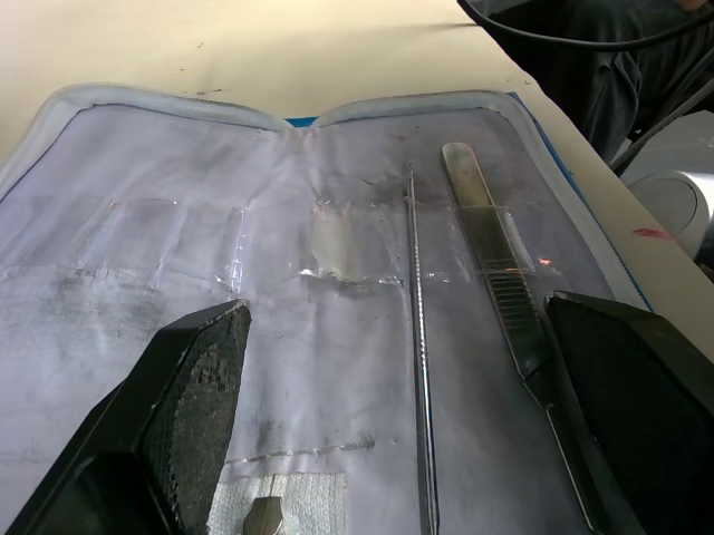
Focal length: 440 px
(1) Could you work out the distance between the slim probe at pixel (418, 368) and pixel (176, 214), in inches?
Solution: 3.2 in or so.
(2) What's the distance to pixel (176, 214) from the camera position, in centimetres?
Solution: It's roughly 12.7 cm from the lens.
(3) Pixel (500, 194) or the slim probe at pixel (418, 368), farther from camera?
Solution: Pixel (500, 194) is the farther one.
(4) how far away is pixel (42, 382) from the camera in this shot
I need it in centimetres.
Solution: Pixel (42, 382) sits about 9.3 cm away.
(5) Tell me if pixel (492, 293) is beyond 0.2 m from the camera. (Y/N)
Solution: N
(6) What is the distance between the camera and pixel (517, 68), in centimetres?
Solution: Somewhere near 20.0 cm.
